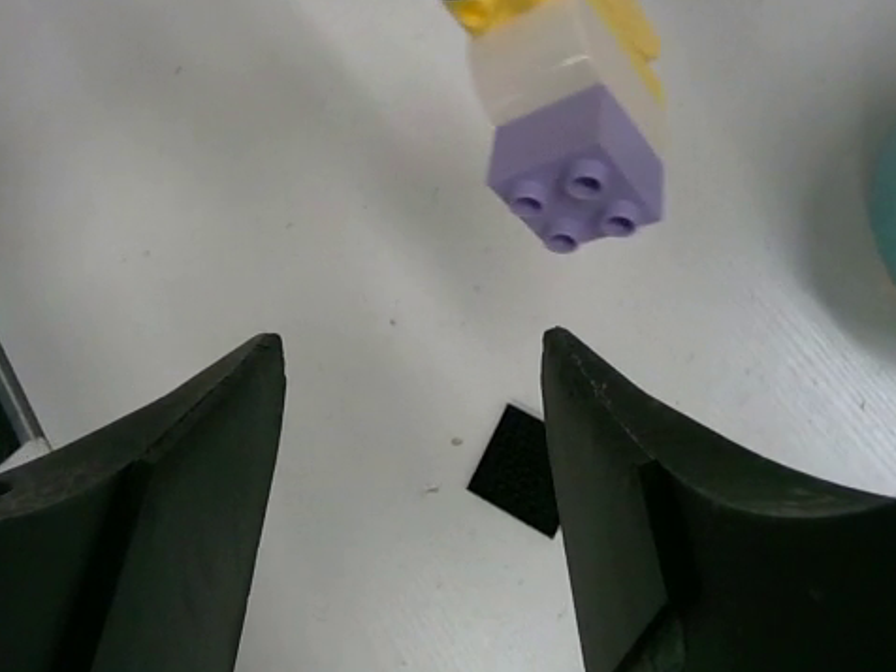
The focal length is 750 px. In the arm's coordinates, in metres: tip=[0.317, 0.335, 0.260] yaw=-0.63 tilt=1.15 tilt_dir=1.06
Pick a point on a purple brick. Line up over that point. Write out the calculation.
Purple brick: at (575, 170)
Spot straight below the gripper: (547, 407)
Error right in the image ≈ 0.033 m
Error up in the image ≈ 0.041 m
Image right, in the arm's axes = (cos(yaw), sin(yaw)) = (cos(-0.63), sin(-0.63)) = (0.808, -0.589)
Image up, in the arm's axes = (-sin(yaw), cos(yaw)) = (0.589, 0.808)
Move = error right · image right + error up · image up = 0.033 · (0.808, -0.589) + 0.041 · (0.589, 0.808) = (0.051, 0.014) m
Target = tip + move = (0.317, 0.335) + (0.051, 0.014) = (0.368, 0.349) m
Distance to move = √(0.051² + 0.014²) = 0.053 m
Already lined up (within 0.02 m)? 0.053 ≥ 0.02, so no
